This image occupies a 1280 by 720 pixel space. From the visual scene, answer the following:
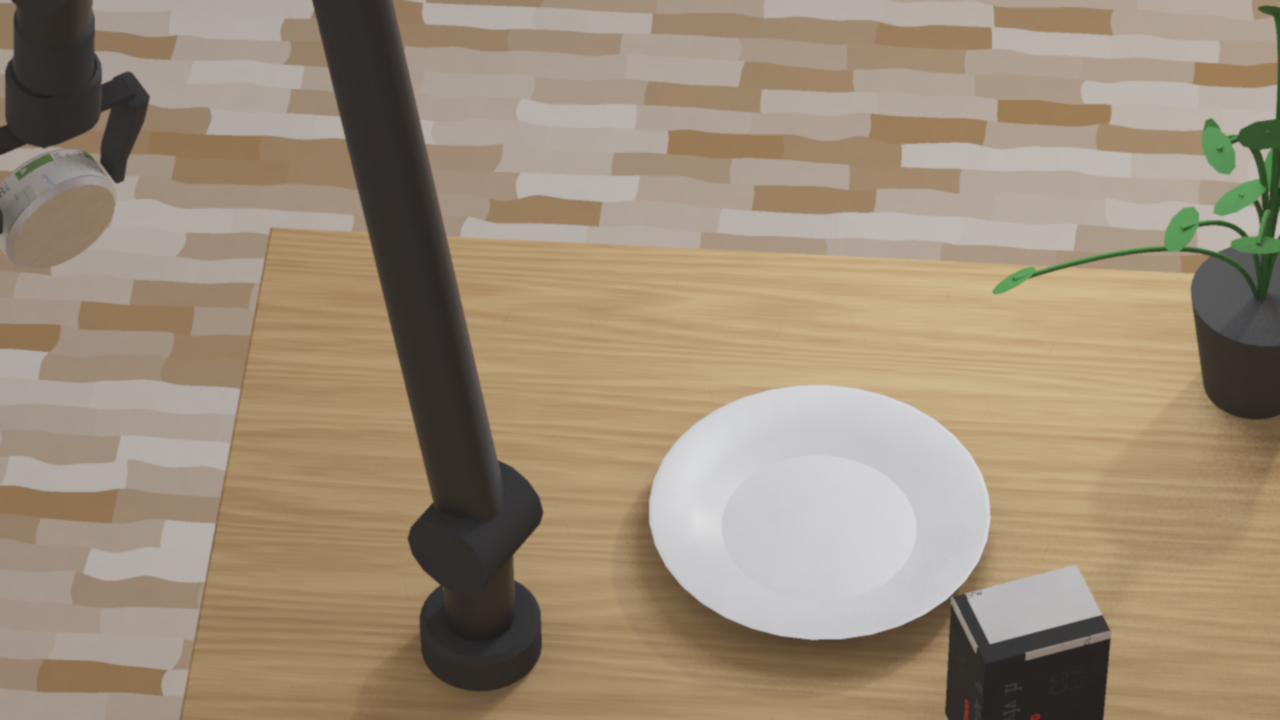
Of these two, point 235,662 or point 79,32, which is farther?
point 235,662

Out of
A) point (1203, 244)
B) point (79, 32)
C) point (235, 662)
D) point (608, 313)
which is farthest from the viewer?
point (1203, 244)

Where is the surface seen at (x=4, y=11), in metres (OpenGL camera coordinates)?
(-0.609, 0.334, -4.819)

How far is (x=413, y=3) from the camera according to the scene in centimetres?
482.1

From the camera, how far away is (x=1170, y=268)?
14.980ft

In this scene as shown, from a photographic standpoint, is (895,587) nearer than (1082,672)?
No

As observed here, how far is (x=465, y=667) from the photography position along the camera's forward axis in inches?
132.13

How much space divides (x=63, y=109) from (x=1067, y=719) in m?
0.758

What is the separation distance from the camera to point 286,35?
4.792 metres

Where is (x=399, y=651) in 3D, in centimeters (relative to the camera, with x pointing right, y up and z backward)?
(-16.3, -19.7, -340.3)

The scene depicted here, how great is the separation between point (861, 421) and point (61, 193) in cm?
59.6

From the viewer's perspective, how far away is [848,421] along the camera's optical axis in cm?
352.6

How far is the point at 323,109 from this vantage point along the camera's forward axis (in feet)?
15.488

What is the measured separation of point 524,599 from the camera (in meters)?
3.387

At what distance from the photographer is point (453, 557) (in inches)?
129.47

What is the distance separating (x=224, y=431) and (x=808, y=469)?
104.8 centimetres

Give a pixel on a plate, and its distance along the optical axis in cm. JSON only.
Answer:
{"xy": [819, 512], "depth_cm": 348.1}

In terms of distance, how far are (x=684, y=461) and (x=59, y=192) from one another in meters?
0.486
